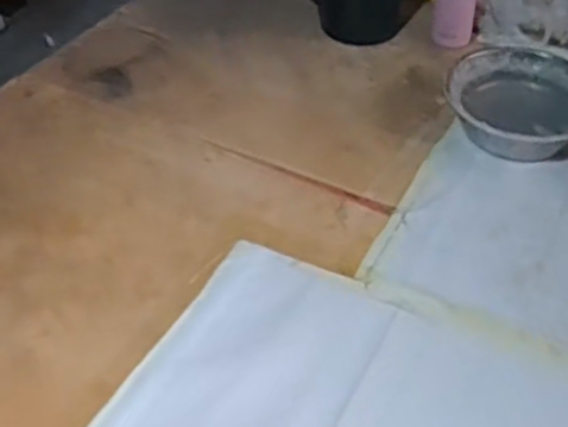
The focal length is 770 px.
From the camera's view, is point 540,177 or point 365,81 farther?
point 365,81

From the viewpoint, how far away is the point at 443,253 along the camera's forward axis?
976 millimetres

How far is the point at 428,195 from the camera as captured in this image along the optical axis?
1.050 meters

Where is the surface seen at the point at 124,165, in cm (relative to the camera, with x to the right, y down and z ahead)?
(-22.3, -6.8, 111.0)

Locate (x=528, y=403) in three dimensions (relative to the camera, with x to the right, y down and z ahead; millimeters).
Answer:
(260, 202, 808)

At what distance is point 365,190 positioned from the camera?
3.494ft

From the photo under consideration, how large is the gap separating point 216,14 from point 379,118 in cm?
39.3

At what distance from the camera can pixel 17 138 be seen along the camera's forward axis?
115.4cm

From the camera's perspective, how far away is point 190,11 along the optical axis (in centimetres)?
140.0

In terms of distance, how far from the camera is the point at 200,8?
1.406 m

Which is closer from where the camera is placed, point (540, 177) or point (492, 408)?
point (492, 408)

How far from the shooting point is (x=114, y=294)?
94.6cm

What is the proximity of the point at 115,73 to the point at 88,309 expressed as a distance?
1.596ft

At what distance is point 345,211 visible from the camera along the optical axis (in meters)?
1.033

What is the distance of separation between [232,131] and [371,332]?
0.430 m

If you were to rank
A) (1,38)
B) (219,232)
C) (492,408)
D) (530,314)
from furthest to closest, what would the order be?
(1,38)
(219,232)
(530,314)
(492,408)

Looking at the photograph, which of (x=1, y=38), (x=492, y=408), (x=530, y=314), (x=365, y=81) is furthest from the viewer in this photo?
(x=1, y=38)

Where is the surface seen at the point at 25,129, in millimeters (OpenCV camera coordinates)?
(-376, -124, 1167)

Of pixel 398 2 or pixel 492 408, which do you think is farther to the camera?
pixel 398 2

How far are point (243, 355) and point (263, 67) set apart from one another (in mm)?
582

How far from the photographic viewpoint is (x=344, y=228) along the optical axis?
1.009 meters

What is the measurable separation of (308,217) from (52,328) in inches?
13.41

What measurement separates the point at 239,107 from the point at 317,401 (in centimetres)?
55.1
